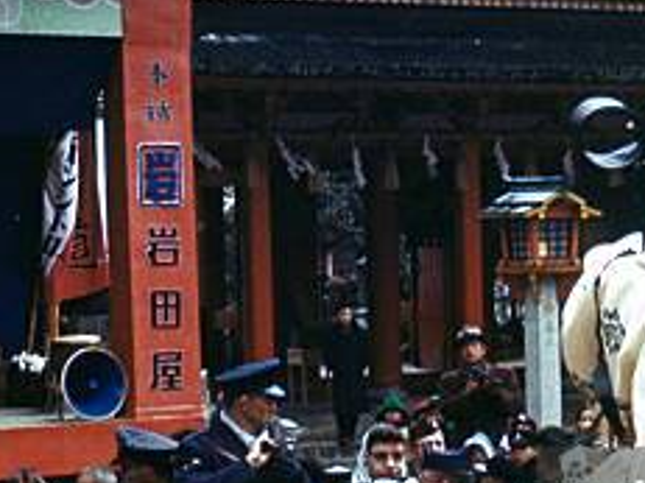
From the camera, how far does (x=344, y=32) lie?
69.6ft

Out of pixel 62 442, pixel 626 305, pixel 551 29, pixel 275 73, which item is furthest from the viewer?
pixel 551 29

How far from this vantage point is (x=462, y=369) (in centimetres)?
1395

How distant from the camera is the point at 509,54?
21335 millimetres

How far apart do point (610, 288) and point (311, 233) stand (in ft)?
57.1

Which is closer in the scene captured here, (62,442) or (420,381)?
(62,442)

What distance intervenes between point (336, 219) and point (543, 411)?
1350cm

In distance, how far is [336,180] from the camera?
916 inches

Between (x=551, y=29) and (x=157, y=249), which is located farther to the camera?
(x=551, y=29)

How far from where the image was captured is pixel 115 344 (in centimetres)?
1293

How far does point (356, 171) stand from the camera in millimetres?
20588

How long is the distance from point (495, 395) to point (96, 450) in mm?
2530

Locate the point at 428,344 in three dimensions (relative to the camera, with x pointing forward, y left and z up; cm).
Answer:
(2308, -122, -119)

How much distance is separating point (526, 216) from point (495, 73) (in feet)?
15.3

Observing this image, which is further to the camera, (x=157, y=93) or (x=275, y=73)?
(x=275, y=73)

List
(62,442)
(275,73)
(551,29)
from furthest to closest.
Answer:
(551,29)
(275,73)
(62,442)

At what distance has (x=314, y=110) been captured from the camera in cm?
2060

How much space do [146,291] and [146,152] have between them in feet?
2.90

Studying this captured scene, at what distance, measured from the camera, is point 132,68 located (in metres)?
12.8

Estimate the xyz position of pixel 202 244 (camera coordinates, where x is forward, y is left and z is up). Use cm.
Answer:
(2138, 127, -3)

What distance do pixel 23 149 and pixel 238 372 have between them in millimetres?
6865

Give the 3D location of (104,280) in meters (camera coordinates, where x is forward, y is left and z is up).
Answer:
(14.46, 1.56, -0.28)

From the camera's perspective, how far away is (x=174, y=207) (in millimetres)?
12911
